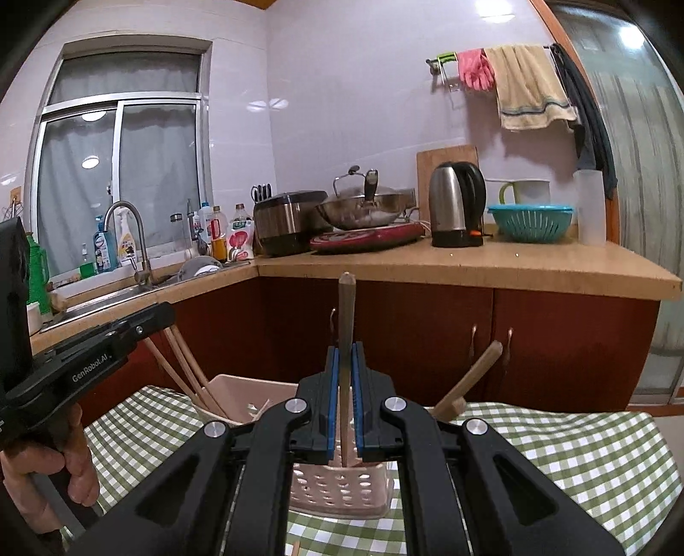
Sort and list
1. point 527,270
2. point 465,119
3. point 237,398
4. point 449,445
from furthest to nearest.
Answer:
point 465,119
point 527,270
point 237,398
point 449,445

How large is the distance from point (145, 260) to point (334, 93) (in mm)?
1248

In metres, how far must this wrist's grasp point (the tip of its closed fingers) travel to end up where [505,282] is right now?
0.39

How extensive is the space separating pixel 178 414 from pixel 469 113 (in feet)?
4.26

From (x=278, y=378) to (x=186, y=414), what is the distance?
0.58m

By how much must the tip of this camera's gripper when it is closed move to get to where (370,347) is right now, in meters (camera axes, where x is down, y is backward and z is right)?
(0.111, -0.519, 0.065)

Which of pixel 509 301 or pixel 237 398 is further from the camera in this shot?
pixel 509 301

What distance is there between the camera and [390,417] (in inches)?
2.86

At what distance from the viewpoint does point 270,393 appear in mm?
245

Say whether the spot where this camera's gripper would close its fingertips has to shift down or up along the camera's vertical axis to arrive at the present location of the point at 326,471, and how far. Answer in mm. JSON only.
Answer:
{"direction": "down", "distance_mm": 116}

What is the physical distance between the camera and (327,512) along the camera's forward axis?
206 millimetres

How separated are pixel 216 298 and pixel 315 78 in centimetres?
132.8

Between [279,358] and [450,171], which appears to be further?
[279,358]

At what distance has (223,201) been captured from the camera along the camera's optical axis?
4.320ft

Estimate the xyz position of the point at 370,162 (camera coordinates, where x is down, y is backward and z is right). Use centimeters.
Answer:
(-58.9, -112.8, 12.2)

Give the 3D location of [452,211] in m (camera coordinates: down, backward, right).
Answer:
(-0.203, -0.628, 0.286)

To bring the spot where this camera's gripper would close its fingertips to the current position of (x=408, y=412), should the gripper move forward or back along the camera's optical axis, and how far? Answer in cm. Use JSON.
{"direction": "back", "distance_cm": 5.6}

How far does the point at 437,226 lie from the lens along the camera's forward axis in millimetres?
679

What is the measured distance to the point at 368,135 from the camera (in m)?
1.09

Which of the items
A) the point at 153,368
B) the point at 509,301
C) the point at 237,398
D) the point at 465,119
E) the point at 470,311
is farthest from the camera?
the point at 465,119

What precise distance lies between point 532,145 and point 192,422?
1.27m

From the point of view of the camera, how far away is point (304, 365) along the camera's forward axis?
0.87m

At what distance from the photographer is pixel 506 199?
26.45 inches

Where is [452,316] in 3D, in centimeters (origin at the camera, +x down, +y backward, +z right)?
(5.7, -49.3, 21.6)

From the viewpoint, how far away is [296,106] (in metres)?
1.30

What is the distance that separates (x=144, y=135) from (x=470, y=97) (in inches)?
68.11

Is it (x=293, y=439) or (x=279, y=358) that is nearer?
(x=293, y=439)
